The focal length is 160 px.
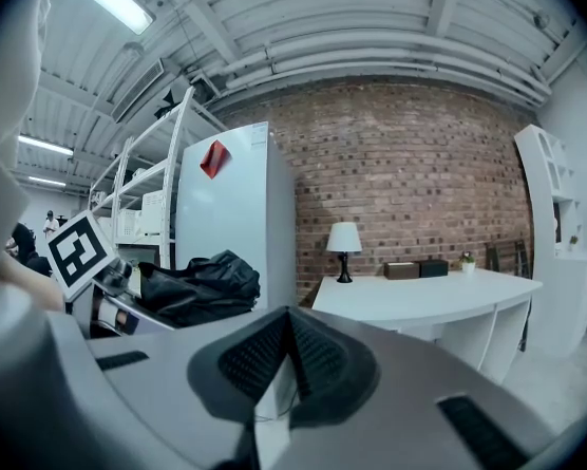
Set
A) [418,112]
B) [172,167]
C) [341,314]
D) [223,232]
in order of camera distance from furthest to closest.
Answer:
[418,112]
[172,167]
[223,232]
[341,314]

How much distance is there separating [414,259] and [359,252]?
0.406 m

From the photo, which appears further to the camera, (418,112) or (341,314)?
(418,112)

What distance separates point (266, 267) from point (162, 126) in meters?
1.266

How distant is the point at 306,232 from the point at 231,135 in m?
0.788

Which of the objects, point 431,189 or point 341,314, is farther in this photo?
point 431,189

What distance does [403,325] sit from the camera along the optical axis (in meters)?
0.489

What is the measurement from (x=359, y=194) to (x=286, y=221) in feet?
1.912

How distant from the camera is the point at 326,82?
114.8 cm

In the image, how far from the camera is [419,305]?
525 mm

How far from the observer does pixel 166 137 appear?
3.147 ft

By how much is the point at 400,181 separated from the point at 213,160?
1.198 meters

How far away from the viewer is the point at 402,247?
99.1cm

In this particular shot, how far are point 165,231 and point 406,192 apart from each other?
59.75 inches

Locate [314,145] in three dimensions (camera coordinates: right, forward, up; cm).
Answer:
(16.7, 115.8, 71.6)

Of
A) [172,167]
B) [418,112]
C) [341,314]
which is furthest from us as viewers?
[418,112]

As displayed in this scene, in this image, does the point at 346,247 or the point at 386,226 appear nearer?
the point at 346,247

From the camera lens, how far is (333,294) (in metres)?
0.754

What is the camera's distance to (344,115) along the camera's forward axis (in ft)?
3.610

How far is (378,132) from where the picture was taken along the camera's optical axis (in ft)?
3.386

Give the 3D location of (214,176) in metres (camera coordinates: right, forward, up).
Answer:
(-0.351, 0.640, 0.257)

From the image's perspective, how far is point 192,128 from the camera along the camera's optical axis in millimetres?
914

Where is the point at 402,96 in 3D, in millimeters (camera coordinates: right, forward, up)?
(985, 965, 1219)
